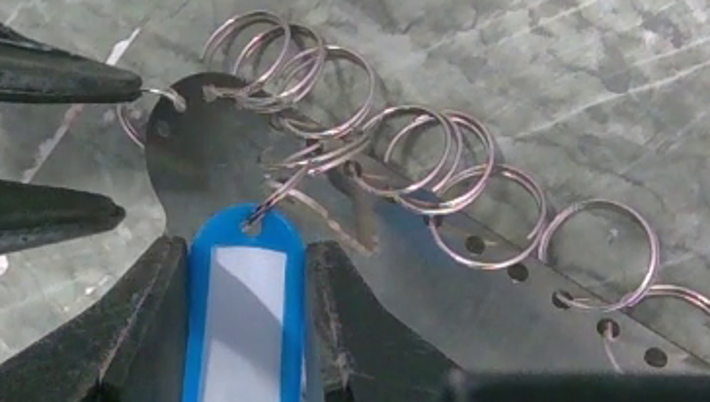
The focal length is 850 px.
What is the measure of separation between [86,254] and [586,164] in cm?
13.4

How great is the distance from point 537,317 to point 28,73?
0.12 m

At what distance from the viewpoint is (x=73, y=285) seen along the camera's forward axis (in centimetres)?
23.4

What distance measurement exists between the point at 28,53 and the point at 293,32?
0.06m

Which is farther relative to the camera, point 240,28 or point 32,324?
point 32,324

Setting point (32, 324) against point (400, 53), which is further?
point (32, 324)

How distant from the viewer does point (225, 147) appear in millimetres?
202

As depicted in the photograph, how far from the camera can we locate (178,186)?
209 mm

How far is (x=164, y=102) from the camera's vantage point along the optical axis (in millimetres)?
207

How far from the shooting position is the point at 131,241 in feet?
0.73

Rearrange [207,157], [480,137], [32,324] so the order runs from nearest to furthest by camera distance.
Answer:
[480,137]
[207,157]
[32,324]

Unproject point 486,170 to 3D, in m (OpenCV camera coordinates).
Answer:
(0.028, -0.007, 0.183)

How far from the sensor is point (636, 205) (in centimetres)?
17.3

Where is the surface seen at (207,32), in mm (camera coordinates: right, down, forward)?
(-36, -41, 202)

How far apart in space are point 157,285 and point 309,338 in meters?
0.02

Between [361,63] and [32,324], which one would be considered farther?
[32,324]

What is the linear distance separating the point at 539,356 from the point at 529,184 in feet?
0.12

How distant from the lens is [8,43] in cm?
17.2

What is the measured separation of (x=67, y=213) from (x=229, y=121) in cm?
4.5

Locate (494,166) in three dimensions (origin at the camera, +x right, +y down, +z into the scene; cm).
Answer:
(2.9, -0.7, 18.2)

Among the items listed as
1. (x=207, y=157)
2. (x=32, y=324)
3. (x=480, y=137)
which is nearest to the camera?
(x=480, y=137)

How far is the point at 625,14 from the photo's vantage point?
0.546ft

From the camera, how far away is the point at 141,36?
209 mm
